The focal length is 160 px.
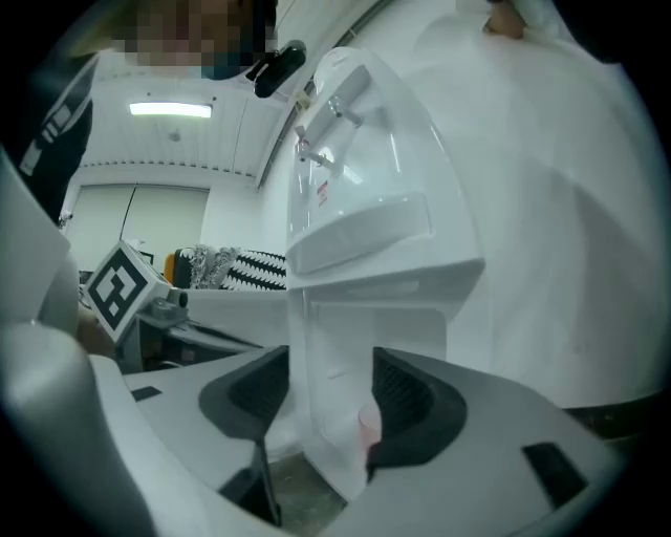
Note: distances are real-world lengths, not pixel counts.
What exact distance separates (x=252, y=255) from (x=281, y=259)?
0.367 feet

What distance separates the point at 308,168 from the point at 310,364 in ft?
1.399

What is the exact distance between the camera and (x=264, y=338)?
0.830 ft

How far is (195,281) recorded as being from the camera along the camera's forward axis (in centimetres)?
39.1

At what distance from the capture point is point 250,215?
2.746m

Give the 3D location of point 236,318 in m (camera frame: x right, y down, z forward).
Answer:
(-0.160, 0.083, 0.226)

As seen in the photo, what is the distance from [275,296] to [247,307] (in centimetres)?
5.1

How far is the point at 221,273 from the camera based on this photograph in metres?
0.438

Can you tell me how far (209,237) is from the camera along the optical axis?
2339mm

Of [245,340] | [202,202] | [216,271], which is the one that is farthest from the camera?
[202,202]

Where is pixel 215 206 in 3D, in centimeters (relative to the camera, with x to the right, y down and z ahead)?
(-224.0, -113.8, 244.7)

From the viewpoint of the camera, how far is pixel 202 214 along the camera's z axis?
7.882ft

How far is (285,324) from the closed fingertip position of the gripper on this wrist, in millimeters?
200

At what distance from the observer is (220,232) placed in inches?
96.33

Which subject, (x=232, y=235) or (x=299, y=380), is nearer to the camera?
(x=299, y=380)

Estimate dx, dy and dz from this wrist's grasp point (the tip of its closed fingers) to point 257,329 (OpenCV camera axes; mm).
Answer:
(-127, 56, 140)

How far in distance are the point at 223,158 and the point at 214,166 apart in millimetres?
324

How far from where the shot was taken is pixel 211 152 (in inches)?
81.32

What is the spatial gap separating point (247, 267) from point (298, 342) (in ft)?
1.117

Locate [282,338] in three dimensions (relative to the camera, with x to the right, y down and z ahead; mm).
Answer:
(-98, 133, 272)

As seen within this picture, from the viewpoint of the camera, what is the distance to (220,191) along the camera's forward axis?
2.525 meters

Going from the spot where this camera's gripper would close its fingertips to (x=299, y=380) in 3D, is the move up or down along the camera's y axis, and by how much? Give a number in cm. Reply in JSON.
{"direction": "down", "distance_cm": 17.7}

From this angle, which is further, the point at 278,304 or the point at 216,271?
the point at 216,271

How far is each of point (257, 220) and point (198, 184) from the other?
58.23 inches

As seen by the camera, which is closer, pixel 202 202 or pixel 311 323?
pixel 311 323

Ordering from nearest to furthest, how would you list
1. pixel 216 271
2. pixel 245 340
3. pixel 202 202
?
pixel 245 340 → pixel 216 271 → pixel 202 202
